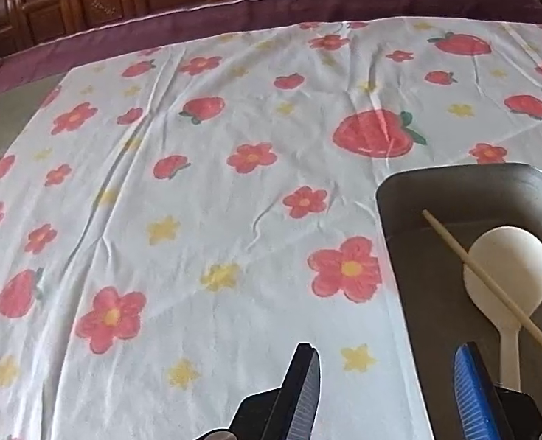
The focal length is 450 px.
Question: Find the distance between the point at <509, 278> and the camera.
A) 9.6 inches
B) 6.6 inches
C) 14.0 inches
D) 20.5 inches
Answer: A)

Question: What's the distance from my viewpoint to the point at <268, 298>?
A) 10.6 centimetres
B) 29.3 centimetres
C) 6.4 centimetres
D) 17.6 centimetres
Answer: B)

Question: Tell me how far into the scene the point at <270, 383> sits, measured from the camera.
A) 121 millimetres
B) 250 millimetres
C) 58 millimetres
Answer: B)

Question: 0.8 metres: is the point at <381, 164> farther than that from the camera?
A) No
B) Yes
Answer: A)

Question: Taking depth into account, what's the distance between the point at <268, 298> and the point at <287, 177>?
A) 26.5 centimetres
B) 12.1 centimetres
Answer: B)

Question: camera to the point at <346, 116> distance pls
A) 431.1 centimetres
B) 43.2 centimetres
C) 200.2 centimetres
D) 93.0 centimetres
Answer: B)

